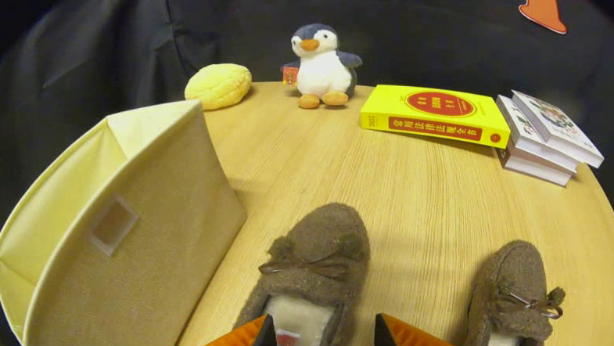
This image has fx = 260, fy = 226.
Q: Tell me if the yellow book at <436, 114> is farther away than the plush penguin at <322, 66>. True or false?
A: false
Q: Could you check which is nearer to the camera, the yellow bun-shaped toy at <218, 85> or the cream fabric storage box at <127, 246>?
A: cream fabric storage box
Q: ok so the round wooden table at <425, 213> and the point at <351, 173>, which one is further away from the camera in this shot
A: point at <351, 173>
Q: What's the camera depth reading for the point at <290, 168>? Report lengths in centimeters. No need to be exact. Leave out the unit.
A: 40
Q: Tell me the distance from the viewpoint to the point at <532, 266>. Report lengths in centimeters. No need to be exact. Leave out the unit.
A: 14
